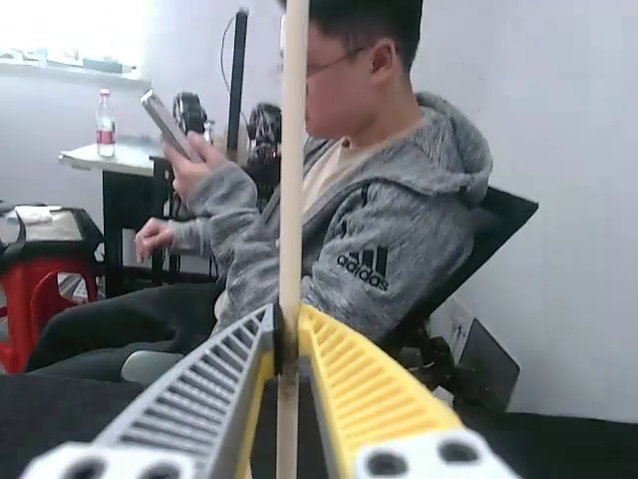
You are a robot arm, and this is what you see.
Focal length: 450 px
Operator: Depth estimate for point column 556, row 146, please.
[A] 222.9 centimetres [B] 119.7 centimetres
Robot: [B] 119.7 centimetres
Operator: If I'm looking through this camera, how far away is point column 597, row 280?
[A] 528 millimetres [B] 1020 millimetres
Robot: [B] 1020 millimetres
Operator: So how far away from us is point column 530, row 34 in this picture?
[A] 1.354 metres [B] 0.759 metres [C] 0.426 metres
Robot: [A] 1.354 metres
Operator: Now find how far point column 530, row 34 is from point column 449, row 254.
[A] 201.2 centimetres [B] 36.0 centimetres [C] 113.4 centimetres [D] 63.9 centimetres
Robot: [C] 113.4 centimetres
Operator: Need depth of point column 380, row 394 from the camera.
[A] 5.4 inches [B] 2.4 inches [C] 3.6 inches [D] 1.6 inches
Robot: [C] 3.6 inches
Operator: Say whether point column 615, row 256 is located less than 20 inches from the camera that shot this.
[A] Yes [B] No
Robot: [B] No
